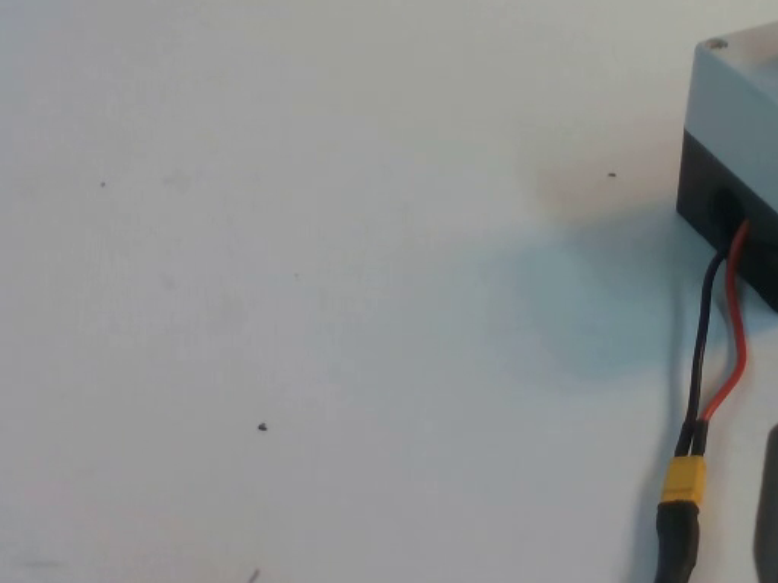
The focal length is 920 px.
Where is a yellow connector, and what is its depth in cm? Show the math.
Location: (685, 483)
Opposite edges: (667, 477), (705, 481)
Apparent size = sqrt((705 - 667)^2 + (481 - 477)^2) = 38 px
Actual size ≈ 1.0 cm
Depth = focal length * actual size / apparent size = 920 * 1.0 / 38 = 24.2 cm
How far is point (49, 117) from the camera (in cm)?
43.5
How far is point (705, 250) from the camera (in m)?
0.337
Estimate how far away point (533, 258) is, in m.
0.339
